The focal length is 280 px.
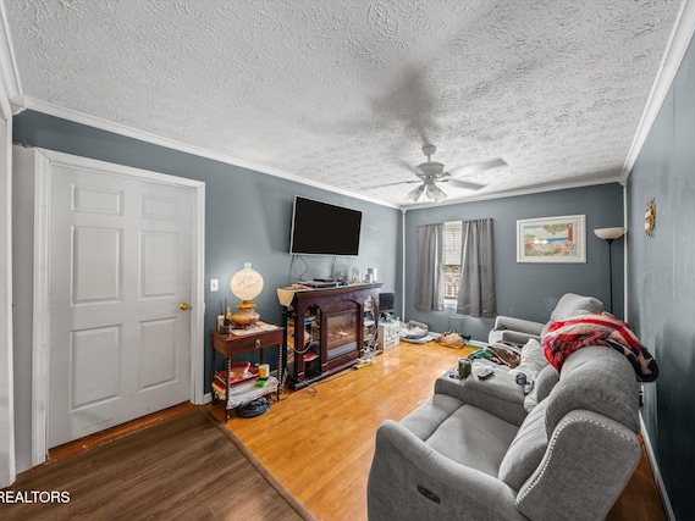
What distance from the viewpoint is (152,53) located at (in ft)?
4.73

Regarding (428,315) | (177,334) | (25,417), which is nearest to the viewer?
(25,417)

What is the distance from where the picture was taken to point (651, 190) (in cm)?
194

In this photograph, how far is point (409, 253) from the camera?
5381mm

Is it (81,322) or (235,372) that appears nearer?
(81,322)

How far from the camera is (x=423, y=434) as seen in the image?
1.56 metres

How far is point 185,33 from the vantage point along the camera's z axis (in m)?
1.31

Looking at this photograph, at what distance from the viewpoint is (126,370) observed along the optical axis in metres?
2.35

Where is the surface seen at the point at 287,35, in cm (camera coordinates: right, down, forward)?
(-28, -104, 131)

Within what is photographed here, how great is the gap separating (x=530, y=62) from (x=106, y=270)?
126 inches

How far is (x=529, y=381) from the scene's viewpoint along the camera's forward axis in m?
1.82

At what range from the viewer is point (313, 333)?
3.35 meters

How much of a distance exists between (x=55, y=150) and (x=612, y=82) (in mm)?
3619

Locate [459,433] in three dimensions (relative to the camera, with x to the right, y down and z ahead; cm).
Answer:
(63, 97, 157)

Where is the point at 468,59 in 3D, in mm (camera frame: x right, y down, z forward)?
(623, -1038, 1438)

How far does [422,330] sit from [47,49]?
502 cm

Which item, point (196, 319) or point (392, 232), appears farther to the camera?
point (392, 232)

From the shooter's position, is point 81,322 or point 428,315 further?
point 428,315

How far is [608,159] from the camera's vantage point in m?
2.81

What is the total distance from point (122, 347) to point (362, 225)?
3300 mm

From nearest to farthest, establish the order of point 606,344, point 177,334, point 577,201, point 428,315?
point 606,344, point 177,334, point 577,201, point 428,315

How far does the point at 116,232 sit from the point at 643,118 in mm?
4073

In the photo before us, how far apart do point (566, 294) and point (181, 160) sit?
4.59 meters
